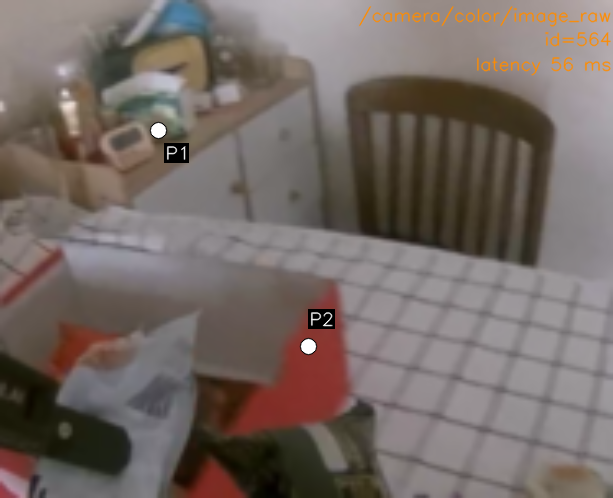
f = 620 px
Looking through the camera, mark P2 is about 38.3 centimeters away.
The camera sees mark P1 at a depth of 96.0 centimeters.
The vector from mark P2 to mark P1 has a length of 67.3 centimeters.
